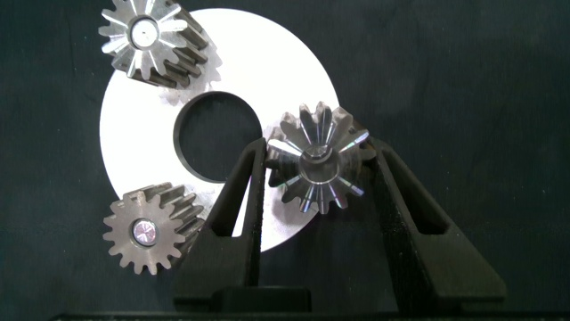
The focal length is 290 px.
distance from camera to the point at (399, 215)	3.3 in
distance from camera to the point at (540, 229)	6.3 in
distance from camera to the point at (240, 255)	2.8 in
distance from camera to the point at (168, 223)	5.5 in
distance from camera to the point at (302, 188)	4.3 in
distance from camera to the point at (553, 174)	6.2 in
